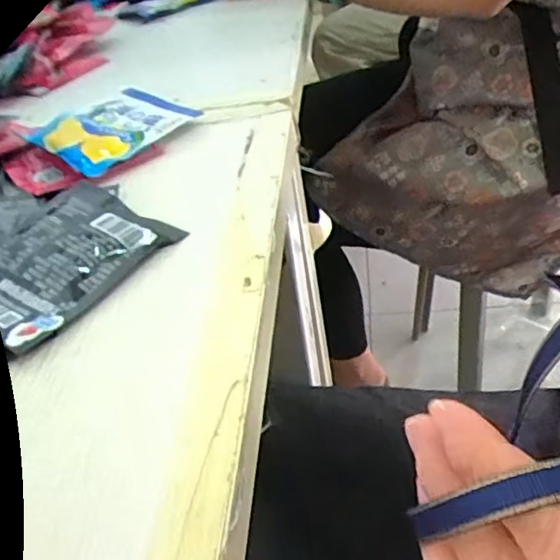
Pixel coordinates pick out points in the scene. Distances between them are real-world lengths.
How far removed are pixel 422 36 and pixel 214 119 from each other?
1.365 ft

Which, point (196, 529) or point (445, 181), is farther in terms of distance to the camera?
point (445, 181)

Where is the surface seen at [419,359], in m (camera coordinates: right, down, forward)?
(0.275, 0.157, 1.186)

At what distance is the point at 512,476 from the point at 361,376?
3.083ft

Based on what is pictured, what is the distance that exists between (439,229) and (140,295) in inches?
21.10

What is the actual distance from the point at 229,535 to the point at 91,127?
315 millimetres

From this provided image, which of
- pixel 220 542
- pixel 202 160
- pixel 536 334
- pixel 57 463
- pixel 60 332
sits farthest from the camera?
pixel 536 334

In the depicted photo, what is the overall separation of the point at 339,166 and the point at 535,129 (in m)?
0.233

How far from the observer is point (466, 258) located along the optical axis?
0.781 meters

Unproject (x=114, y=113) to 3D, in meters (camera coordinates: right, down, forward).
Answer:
(-0.119, -0.120, 0.433)

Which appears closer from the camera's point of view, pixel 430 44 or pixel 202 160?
pixel 202 160

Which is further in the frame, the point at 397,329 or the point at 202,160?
the point at 397,329

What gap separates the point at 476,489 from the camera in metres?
0.147

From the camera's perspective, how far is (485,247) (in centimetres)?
75.9

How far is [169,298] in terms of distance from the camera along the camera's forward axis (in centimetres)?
27.8

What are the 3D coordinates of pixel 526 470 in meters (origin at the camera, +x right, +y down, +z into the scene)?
(0.058, 0.045, 0.142)

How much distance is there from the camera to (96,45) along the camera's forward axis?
62.0 centimetres

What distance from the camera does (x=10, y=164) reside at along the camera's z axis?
409 mm

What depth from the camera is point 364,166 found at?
756 mm

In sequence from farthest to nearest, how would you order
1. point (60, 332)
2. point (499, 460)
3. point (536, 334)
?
point (536, 334), point (60, 332), point (499, 460)

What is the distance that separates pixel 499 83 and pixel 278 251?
48.9 cm

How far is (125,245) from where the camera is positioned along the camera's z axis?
0.304 meters

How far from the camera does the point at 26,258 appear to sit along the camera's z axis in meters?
0.300
